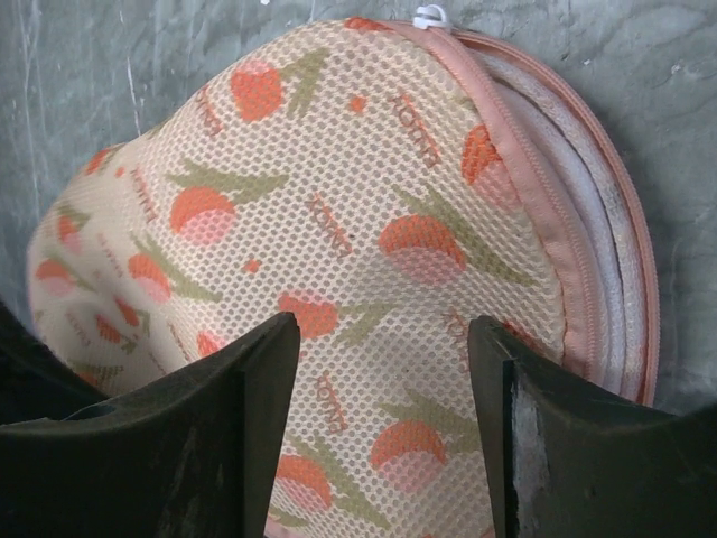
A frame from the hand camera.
Question: What's the distance from my viewpoint to the spot at pixel (361,481)?
1. 16.5 centimeters
2. 37.2 centimeters
3. 55.9 centimeters
4. 24.8 centimeters
Answer: 1

Question: depth of the spot at pixel (352,210)
1. 14.6 centimeters
2. 8.0 centimeters
3. 4.4 centimeters
4. 2.4 centimeters
Answer: 1

Question: What's the camera's distance to the spot at pixel (110,39)?
1. 27.4 centimeters
2. 13.4 centimeters
3. 56.3 centimeters
4. 115.7 centimeters
Answer: 1

Question: What is the distance between the camera and the spot at pixel (131,409)?
1. 7.9 centimeters
2. 4.2 centimeters
Answer: 1

Question: I want to know how far the spot at pixel (133,221) is from the camera.
1. 9.6 centimeters
2. 20.4 centimeters
Answer: 2

Question: How far from the camera would you say the spot at pixel (398,138) is?
1. 61.1 centimeters
2. 28.2 centimeters
3. 13.1 centimeters
Answer: 3

Question: Depth estimate for the spot at pixel (196,136), please.
1. 8.5 centimeters
2. 16.9 centimeters
Answer: 2

Question: The spot at pixel (352,210) to the spot at pixel (133,221), how far?
1. 2.8 centimeters
2. 10.6 centimeters
3. 5.4 centimeters
Answer: 2

